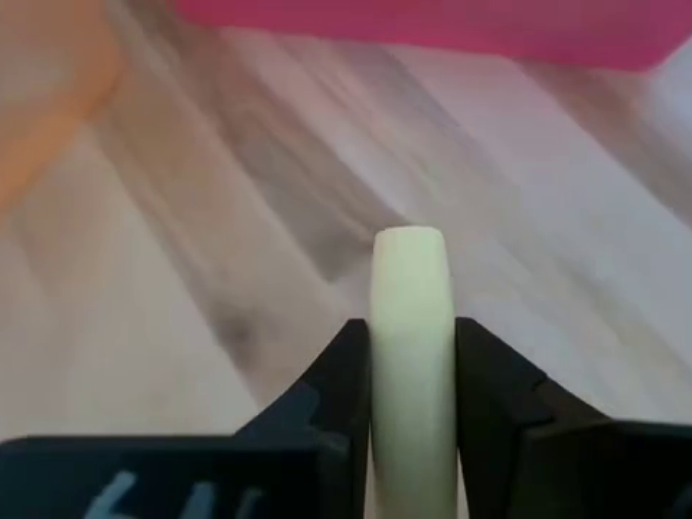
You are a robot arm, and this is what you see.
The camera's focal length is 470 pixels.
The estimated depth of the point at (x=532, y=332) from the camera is 6.5 inches.
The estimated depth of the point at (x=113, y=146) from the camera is 7.6 inches.
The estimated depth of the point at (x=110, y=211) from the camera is 7.2 inches.
